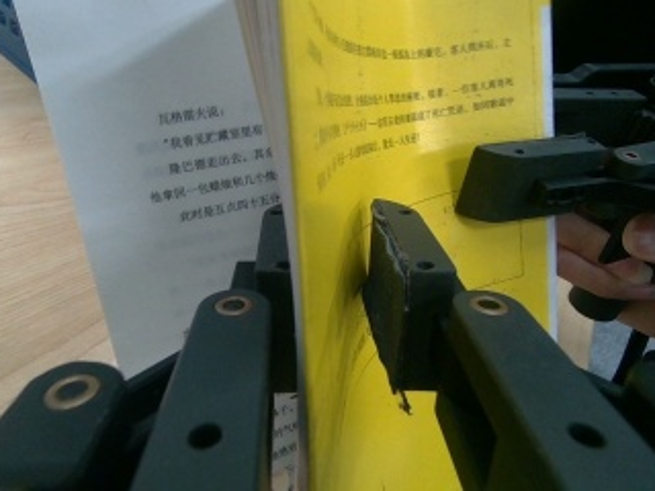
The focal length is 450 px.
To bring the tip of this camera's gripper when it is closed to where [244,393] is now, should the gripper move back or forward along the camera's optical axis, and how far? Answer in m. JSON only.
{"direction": "back", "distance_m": 0.055}

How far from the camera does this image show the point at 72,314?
206 millimetres

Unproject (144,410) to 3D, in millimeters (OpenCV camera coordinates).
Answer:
(-27, 25, 65)

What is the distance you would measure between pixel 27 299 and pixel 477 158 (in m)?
0.206

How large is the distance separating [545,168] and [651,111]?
7.3cm

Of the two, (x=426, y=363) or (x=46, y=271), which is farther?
(x=46, y=271)

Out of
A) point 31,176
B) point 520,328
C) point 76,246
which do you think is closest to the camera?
point 520,328

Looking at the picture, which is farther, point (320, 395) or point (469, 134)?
point (469, 134)

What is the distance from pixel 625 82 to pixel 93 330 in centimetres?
25.5

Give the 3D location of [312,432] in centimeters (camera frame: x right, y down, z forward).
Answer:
(-0.3, 3.5, 8.4)

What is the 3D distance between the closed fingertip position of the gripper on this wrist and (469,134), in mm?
67

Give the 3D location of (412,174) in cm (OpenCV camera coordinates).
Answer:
(2.7, -2.2, 14.2)

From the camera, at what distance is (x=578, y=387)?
2.27 inches

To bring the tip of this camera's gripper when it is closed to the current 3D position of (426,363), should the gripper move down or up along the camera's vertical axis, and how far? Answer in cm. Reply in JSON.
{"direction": "down", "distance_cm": 2.0}

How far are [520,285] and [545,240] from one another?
1.8cm

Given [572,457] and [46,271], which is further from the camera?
[46,271]

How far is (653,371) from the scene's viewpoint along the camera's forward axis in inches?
2.48

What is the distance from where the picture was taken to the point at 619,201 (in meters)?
0.140

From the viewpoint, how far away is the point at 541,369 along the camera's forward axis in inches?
2.41

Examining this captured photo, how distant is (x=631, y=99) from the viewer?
0.168 m

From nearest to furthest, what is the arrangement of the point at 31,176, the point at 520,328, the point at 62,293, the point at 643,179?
the point at 520,328, the point at 643,179, the point at 62,293, the point at 31,176

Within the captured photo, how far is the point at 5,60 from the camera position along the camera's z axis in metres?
0.347

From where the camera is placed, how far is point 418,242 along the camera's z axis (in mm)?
90

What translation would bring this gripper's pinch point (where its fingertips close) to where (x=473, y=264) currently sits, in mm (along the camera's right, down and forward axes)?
(45, 5, 42)

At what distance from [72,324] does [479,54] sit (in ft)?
0.669

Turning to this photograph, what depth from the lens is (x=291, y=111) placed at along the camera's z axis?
7.4cm
